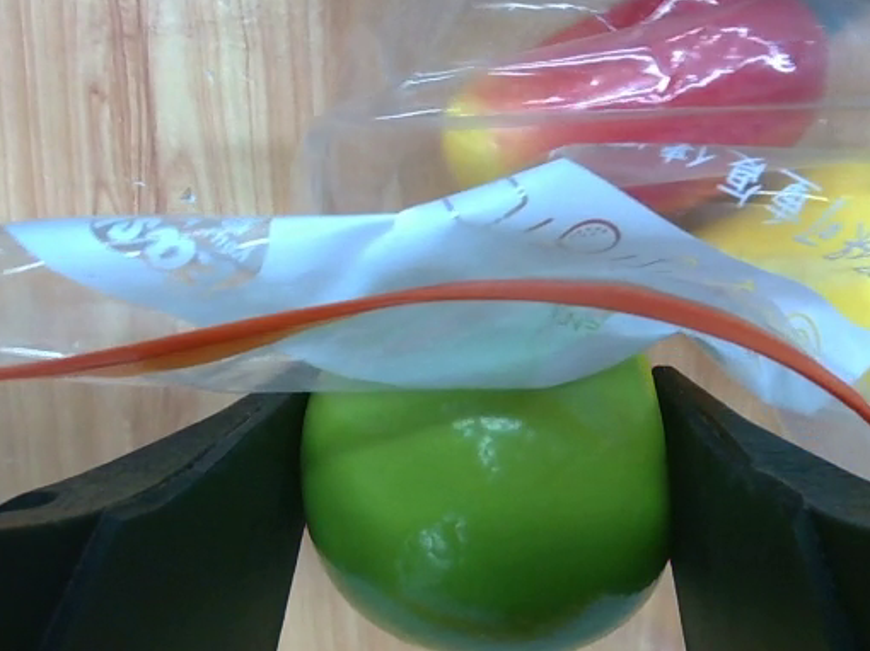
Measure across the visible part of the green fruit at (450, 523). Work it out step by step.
True span ≈ 6.1 cm
Edge pixels: (313, 539), (666, 500)
Apparent span = √((666 - 313)² + (539 - 500)²) = 355 px
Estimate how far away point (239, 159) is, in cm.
20.7
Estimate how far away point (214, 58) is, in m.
0.201
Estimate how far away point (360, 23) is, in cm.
20.8
